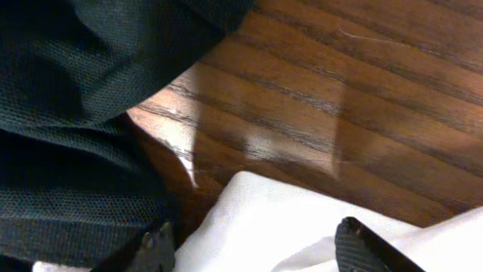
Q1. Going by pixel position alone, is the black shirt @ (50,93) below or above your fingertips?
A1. Above.

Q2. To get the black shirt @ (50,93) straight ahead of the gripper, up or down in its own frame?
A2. Up.

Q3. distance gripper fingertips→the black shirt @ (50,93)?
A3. Roughly 6.9 cm.

